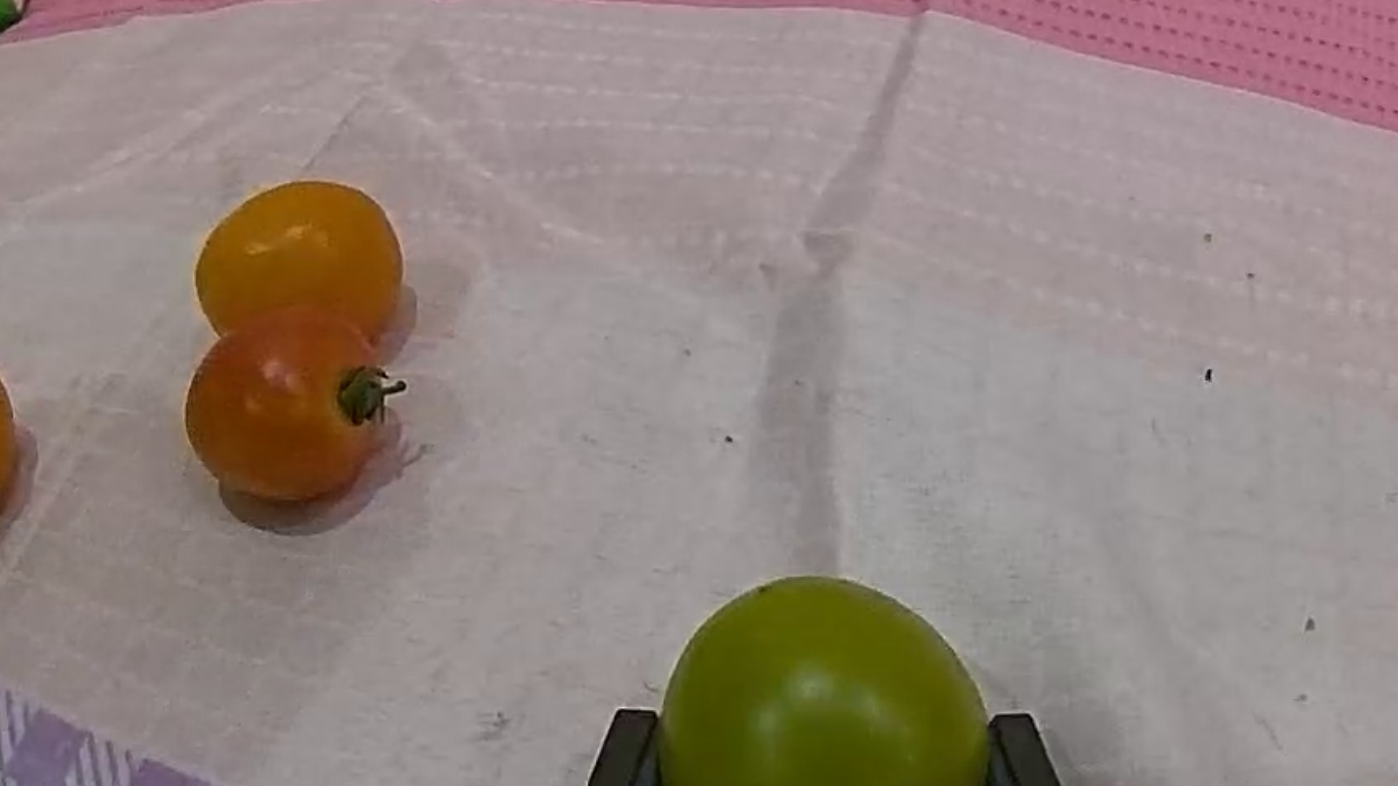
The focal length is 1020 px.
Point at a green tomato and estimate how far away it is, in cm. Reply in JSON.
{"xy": [820, 720], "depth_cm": 10.0}
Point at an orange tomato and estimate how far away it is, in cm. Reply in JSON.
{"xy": [308, 244], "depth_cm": 15.7}
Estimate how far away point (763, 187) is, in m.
0.209
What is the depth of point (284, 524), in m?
0.150
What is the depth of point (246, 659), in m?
0.134
